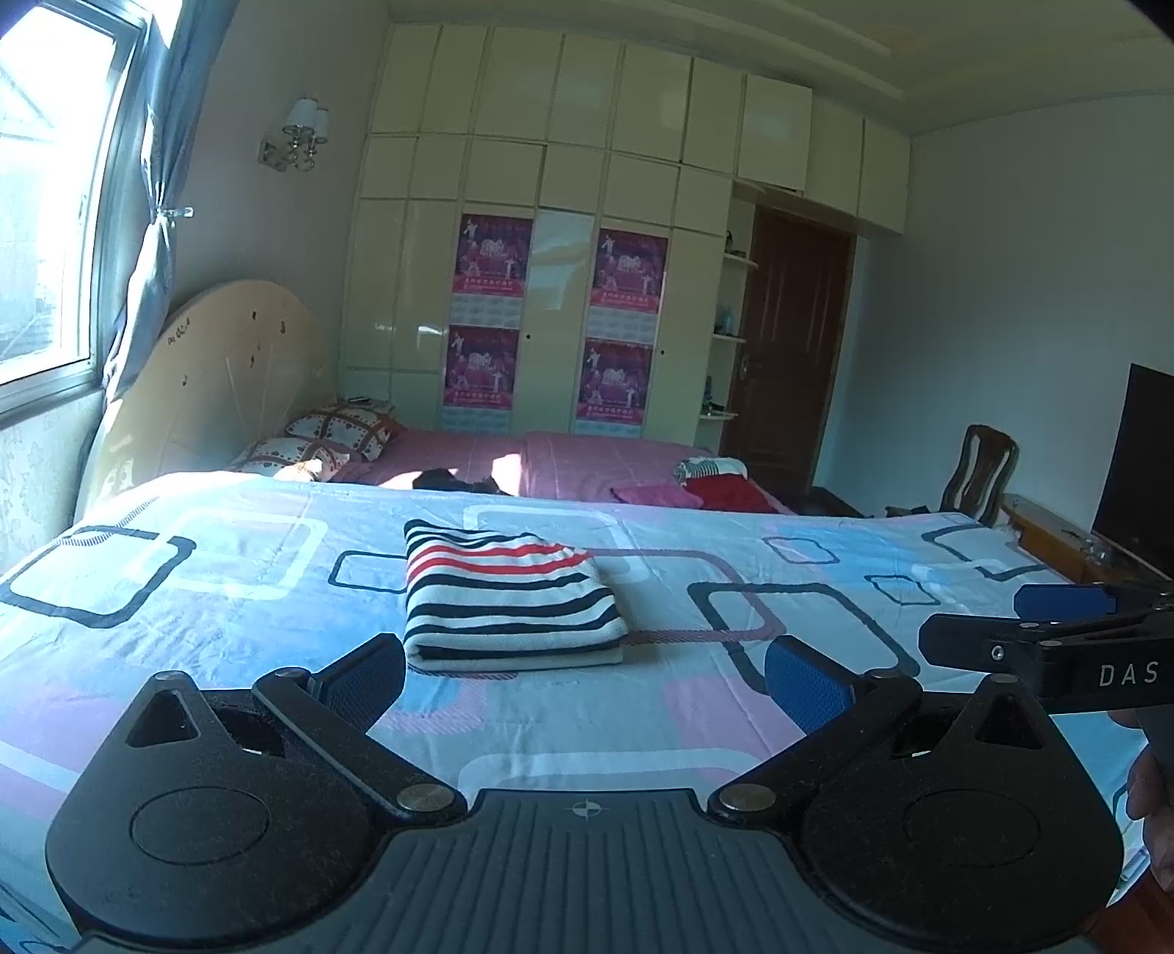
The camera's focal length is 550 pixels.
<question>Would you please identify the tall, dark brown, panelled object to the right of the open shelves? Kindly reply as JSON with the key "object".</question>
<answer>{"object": "door"}</answer>
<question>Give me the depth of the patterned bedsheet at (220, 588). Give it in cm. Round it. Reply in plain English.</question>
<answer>The camera is 53 cm from the patterned bedsheet at (220, 588).</answer>
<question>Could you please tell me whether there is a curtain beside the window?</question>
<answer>Yes, there is a curtain tied back beside the window.</answer>
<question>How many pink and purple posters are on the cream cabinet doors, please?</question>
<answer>There are four pink and purple posters on the cabinet doors.</answer>
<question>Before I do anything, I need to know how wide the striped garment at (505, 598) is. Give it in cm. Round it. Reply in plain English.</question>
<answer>22 cm</answer>
